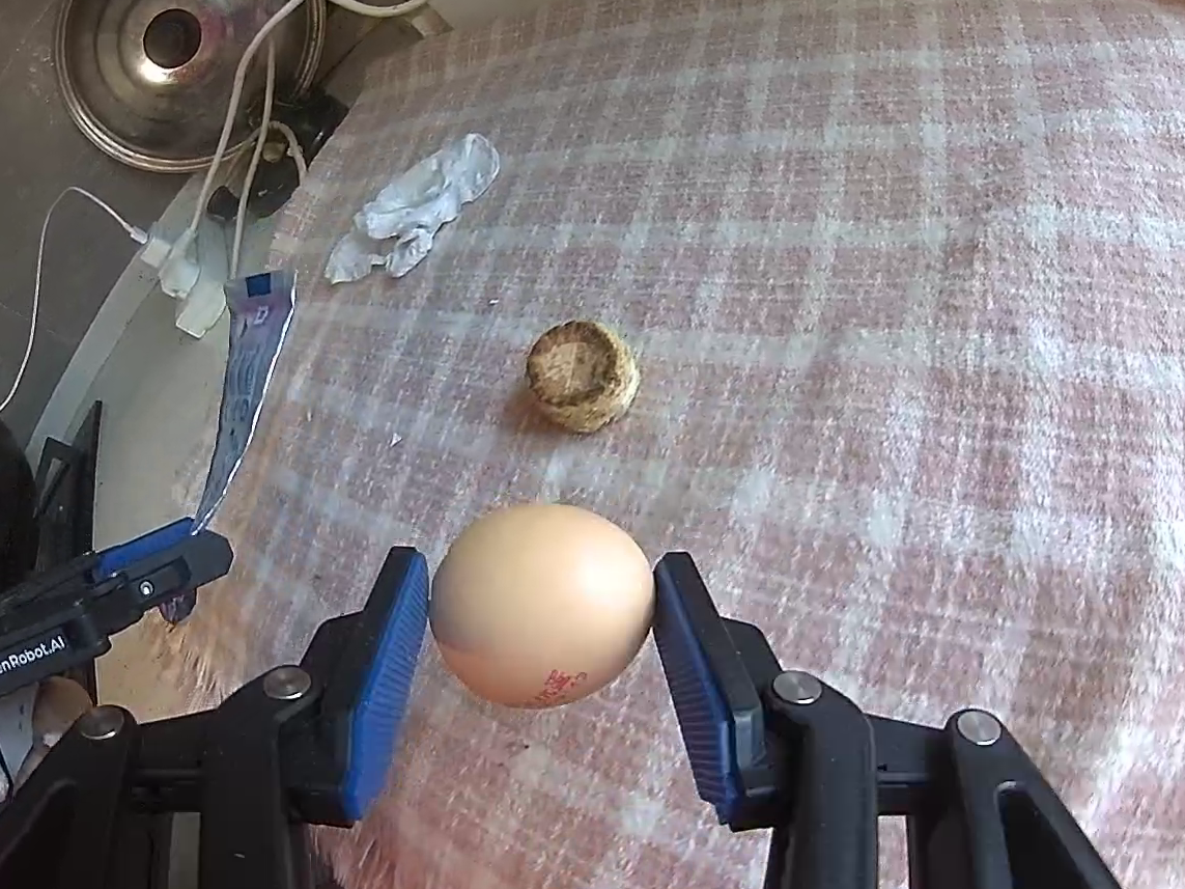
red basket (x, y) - No red basket in view.
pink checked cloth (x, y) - [941, 255]
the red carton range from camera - Not visible.
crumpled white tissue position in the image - [422, 204]
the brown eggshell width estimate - 4.0 cm.
